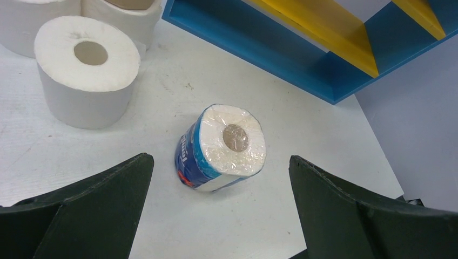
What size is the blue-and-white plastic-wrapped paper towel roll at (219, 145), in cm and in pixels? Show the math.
Actual size: about 13.8 cm
Opposite edges: (175, 160), (262, 131)
Apparent size = sqrt((262 - 175)^2 + (160 - 131)^2) = 92 px
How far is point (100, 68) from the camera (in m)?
0.273
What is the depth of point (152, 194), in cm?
34.3
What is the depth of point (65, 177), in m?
0.300
